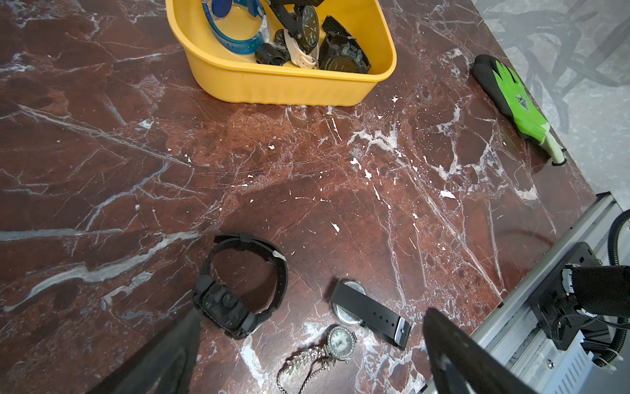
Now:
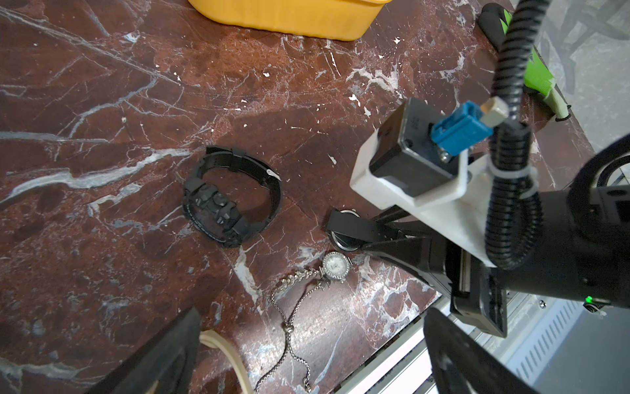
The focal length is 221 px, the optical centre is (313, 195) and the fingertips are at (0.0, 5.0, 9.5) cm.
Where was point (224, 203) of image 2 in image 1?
[233, 304]
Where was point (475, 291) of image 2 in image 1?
out of view
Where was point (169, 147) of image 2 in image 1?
[179, 231]
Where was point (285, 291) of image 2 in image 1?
[291, 373]
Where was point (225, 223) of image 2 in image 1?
[234, 324]
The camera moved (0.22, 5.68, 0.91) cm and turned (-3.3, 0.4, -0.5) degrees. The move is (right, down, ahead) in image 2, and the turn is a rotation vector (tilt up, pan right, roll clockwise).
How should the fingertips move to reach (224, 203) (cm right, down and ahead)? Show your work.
In image 1: (233, 304)
Lens distortion: small
Without the rotation = (233, 304) rotated by (3.3, -0.4, 0.5) degrees = (232, 288)
Shift in y = 288 - 203 = 85 px
Pixels from centre = 288 - 195 = 93 px
Depth = (focal length * move down - pixels from centre * move ahead) / shift = (221 * 5.68 - 93 * 0.91) / 85 = (1255.28 - 84.63) / 85 = 1170.65 / 85 = 13.8 cm
Right of the camera = (x - centre x) * depth / focal length = (224 - 313) * 13.8 / 221 = -5.6 cm
Down from the camera = (y - centre y) * depth / focal length = (203 - 195) * 13.8 / 221 = 0.5 cm
Offset = (right, down, depth) - fingertips = (-5.6, 0.5, 13.8) - (0.0, 5.0, 9.5) = (-5.6, -4.5, 4.3) cm
Between the fingers? no
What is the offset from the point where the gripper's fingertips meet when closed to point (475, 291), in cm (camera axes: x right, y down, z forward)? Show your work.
In image 1: out of view, so can't triangulate
Depth: about 11.8 cm
Right of the camera: about 8.7 cm
Down from the camera: about 4.8 cm
Offset = (right, down, depth) - fingertips = (8.7, 4.8, 11.8) - (0.0, 5.0, 9.5) = (8.7, -0.2, 2.3) cm
Between the fingers? no
